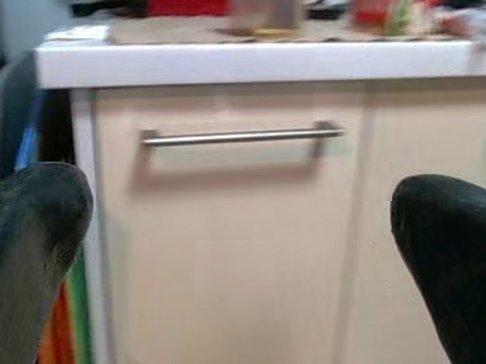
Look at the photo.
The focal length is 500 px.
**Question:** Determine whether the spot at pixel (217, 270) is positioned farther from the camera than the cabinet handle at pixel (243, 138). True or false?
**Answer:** True.

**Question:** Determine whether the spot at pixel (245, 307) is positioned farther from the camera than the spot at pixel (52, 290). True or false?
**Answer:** True.

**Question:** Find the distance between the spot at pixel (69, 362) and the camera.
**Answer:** 54.8 cm.

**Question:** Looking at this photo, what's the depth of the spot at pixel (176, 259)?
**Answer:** 55.3 cm.

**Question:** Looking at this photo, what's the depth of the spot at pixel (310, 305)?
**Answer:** 62.3 cm.

